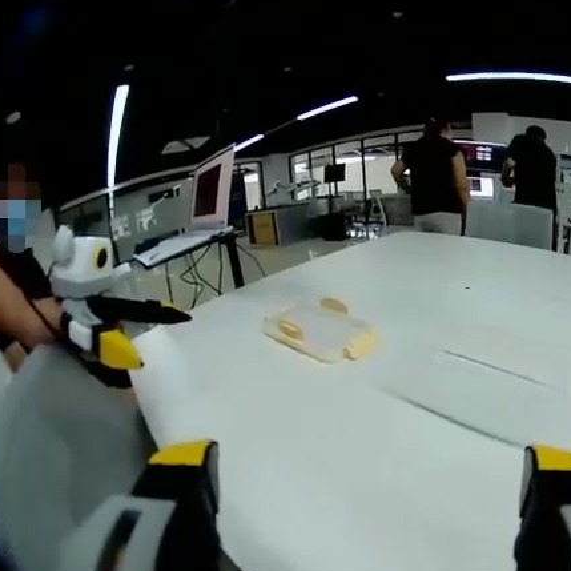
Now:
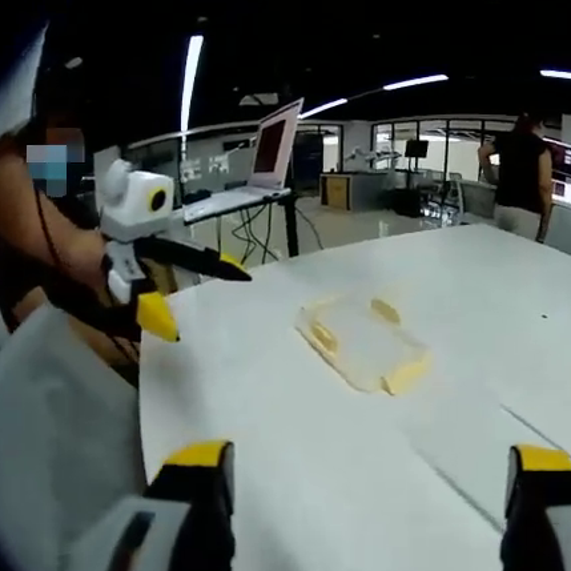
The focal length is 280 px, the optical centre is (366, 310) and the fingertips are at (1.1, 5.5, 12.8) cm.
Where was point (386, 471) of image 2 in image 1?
[366, 408]
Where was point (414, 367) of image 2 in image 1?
[366, 338]
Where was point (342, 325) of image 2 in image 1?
[302, 323]
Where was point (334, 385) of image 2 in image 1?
[306, 365]
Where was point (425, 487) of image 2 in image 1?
[397, 413]
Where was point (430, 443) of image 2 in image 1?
[394, 384]
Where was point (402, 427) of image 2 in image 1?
[369, 379]
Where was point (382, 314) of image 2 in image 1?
[332, 309]
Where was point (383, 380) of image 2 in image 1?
[346, 350]
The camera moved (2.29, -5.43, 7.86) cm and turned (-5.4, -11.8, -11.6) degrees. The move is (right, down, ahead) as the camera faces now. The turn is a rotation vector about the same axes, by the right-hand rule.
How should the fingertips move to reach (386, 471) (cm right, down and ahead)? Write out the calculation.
Match in image 1: (366, 408)
Lens distortion: too large to triangulate
Depth by eye ≈ 20.5 cm
Right of the camera ≈ 1.6 cm
Down from the camera ≈ 13.4 cm
Offset = (right, down, depth) - fingertips = (1.6, 13.4, 20.5) - (1.1, 5.5, 12.8) = (0.5, 7.9, 7.7) cm
Between the fingers? no
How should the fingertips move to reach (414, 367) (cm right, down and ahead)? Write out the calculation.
Match in image 1: (366, 338)
Lens distortion: small
With the camera's turn undone = (366, 338) rotated by (5.4, 11.8, 11.6) degrees = (421, 317)
Shift in y = 317 - 367 = -50 px
Pixels from centre = 317 - 310 = 7 px
Depth = (focal length * move down - pixels from centre * move ahead) / shift = (280 * (-5.43) - 7 * 7.86) / (-50) = (-1520.4 - 55.02) / (-50) = -1575.42 / (-50) = 31.5 cm
Right of the camera = (x - centre x) * depth / focal length = (414 - 366) * 31.5 / 280 = 5.4 cm
Down from the camera = (y - centre y) * depth / focal length = (367 - 310) * 31.5 / 280 = 6.4 cm
Offset = (right, down, depth) - fingertips = (5.4, 6.4, 31.5) - (1.1, 5.5, 12.8) = (4.3, 0.9, 18.7) cm
Between the fingers? no
